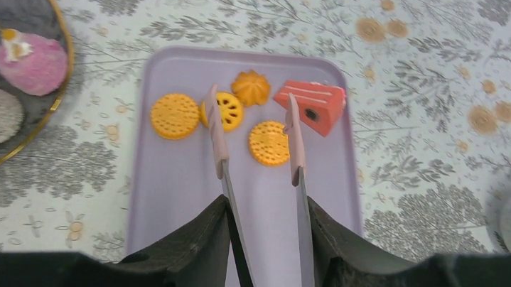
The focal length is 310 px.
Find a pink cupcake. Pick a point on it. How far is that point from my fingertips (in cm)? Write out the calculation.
Where the fingertips would meet: pixel (264, 203), depth ≈ 14.9 cm
Pink cupcake: pixel (30, 58), depth ≈ 26.4 cm
Forward = object depth - fingertip depth = 26.4 - 14.9 = 11.5 cm
Right of the fingertips ≈ -20.4 cm
Down from the fingertips ≈ -11.1 cm
Straight-line distance = sqrt(forward^2 + right^2 + down^2) = sqrt(11.5^2 + (-20.4)^2 + (-11.1)^2) = 25.9 cm
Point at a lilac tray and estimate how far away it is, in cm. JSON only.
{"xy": [176, 187], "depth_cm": 29.4}
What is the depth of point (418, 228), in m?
0.327
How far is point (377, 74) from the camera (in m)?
0.376
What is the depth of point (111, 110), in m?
0.307
